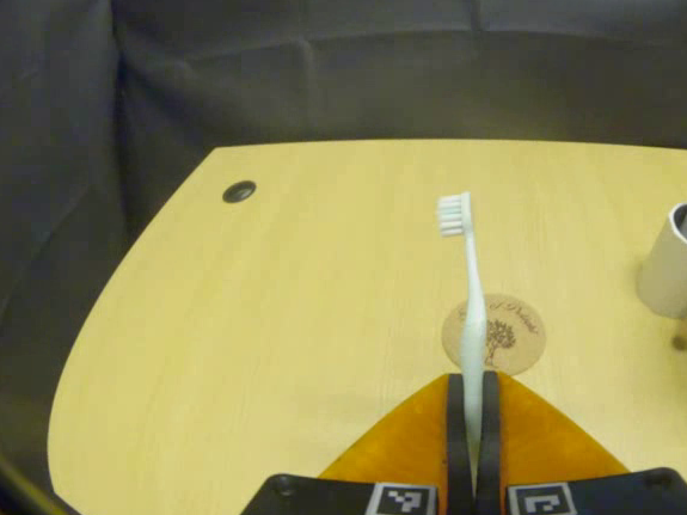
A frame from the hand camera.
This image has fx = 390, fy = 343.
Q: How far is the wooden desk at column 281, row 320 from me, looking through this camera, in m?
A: 0.364m
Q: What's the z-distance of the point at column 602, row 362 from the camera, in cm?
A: 25.4cm
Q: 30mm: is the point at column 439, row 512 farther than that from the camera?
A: yes
